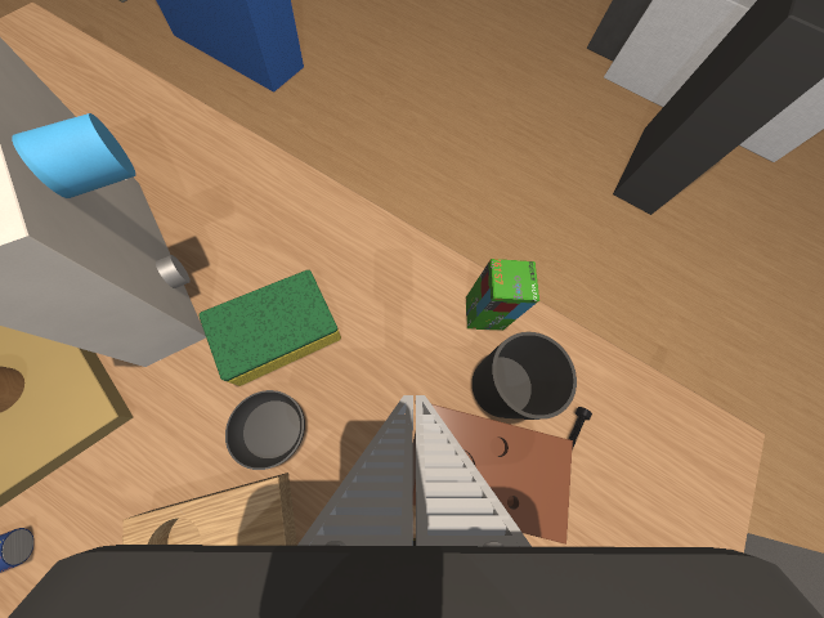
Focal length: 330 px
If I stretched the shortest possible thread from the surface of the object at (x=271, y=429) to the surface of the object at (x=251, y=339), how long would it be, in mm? 14
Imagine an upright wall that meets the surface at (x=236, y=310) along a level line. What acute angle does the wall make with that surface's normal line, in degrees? 0
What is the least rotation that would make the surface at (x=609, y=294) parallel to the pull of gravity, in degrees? 90
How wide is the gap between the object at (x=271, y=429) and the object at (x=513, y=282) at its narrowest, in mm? 148
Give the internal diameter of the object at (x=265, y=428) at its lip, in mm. 50
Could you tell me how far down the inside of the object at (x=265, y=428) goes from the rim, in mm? 17
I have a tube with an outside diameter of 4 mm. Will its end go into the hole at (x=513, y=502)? yes
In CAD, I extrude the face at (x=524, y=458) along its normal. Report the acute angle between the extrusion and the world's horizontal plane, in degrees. 90
